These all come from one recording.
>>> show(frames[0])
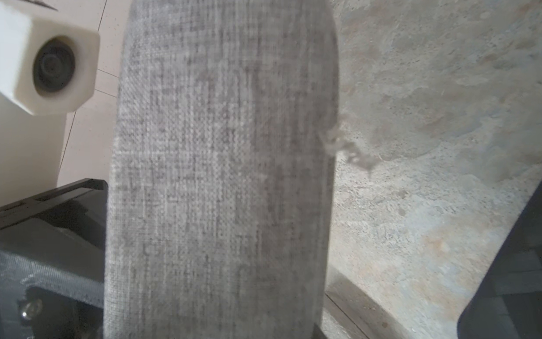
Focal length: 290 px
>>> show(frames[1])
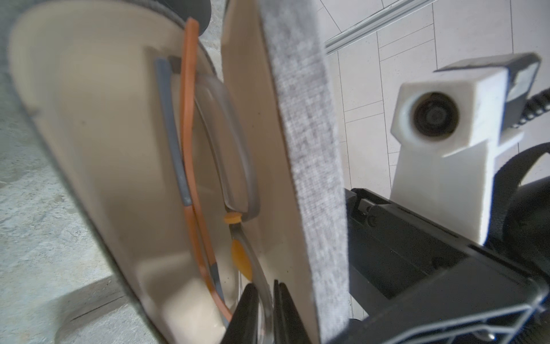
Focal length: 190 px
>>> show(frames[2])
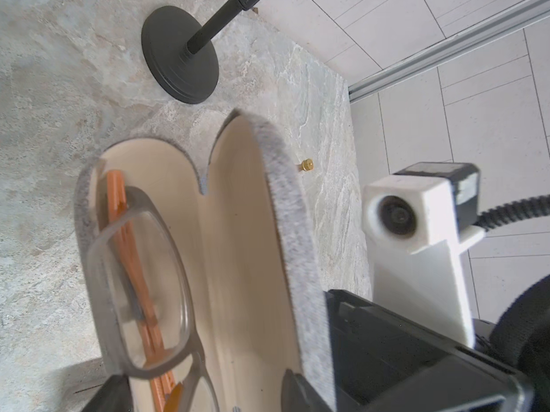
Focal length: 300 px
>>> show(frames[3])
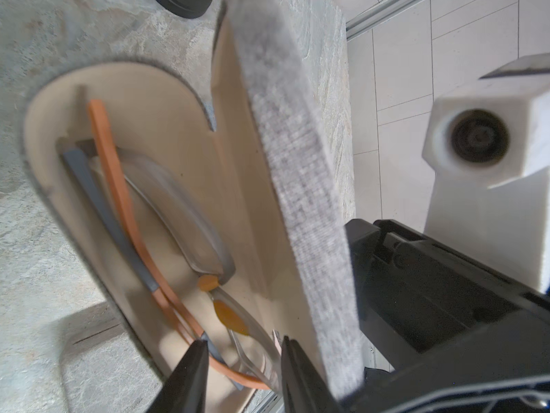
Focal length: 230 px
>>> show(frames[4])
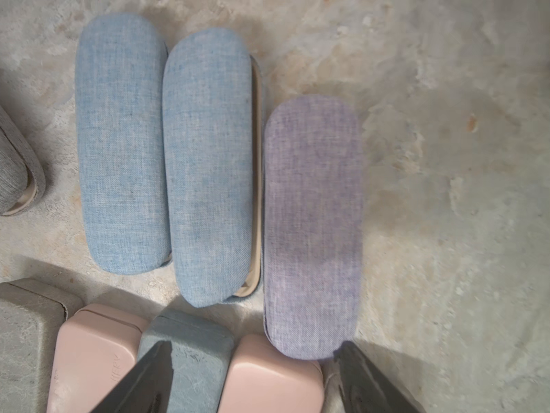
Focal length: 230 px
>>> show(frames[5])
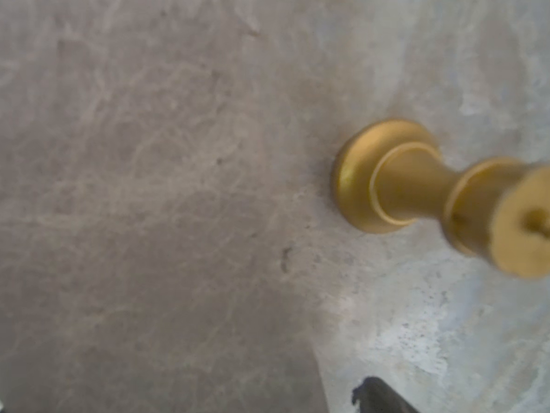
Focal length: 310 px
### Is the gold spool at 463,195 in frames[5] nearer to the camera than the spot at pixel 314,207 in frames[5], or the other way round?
the gold spool at 463,195 in frames[5]

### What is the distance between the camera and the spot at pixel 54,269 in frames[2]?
221 mm

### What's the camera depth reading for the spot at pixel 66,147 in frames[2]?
244 mm

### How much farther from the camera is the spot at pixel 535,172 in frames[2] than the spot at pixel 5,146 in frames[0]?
563 mm

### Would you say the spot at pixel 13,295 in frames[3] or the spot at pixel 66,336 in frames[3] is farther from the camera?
the spot at pixel 66,336 in frames[3]

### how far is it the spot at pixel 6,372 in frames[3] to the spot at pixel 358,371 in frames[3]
231 mm

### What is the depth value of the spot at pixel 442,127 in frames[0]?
259 mm

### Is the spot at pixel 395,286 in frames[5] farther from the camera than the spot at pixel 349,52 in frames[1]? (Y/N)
N

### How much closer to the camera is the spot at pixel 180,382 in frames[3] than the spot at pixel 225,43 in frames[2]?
389 mm

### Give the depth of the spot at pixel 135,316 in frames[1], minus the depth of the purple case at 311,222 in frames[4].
36 mm

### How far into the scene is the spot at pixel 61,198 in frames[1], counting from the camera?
171 mm

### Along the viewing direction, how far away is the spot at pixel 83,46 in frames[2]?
272 mm

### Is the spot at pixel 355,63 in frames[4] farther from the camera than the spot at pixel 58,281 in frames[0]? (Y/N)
Y

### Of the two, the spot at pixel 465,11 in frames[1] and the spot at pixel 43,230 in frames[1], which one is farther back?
the spot at pixel 465,11 in frames[1]

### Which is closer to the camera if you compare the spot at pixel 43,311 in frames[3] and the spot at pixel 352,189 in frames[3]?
the spot at pixel 43,311 in frames[3]

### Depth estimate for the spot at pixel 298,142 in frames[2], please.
575 mm

